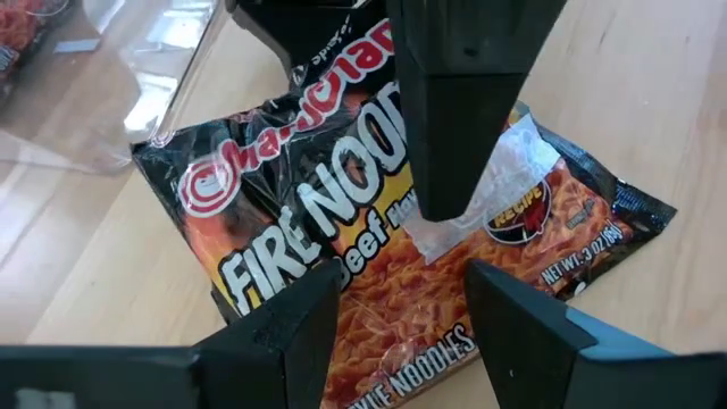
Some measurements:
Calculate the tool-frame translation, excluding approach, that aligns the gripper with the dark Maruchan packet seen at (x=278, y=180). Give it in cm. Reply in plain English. In the gripper's own frame, pointing the fingers straight at the dark Maruchan packet seen at (x=278, y=180) calls for a shift of 3.7 centimetres to the left and 2.5 centimetres up.
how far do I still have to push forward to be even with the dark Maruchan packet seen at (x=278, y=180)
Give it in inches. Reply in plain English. The approach-axis offset between the TCP and the dark Maruchan packet seen at (x=278, y=180) is 0.5 inches.
